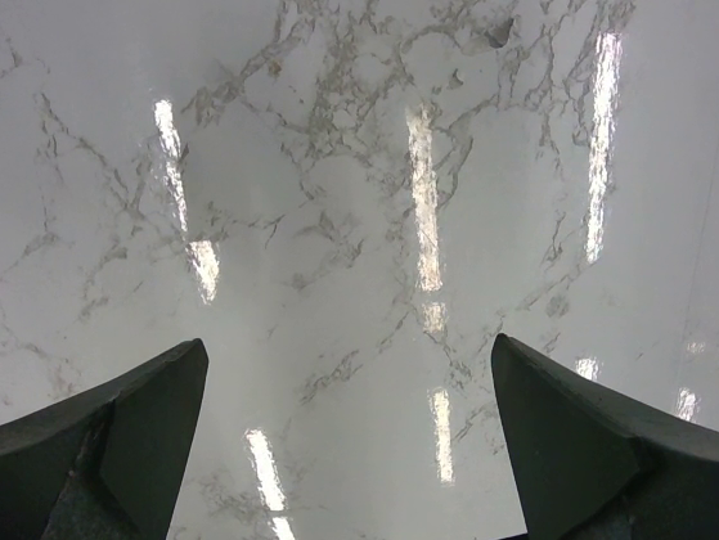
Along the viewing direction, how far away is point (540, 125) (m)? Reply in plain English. From where the picture was taken, point (540, 125) is about 0.22 m away.
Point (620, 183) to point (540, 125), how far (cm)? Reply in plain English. In the real scene, point (620, 183) and point (540, 125) are separated by 5 cm, point to point.
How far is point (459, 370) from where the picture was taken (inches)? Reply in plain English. The depth of point (459, 370) is 10 in.
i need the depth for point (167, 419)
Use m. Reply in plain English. The distance between the lens and point (167, 419) is 0.12 m.
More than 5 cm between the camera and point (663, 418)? yes
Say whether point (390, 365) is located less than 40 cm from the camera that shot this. yes
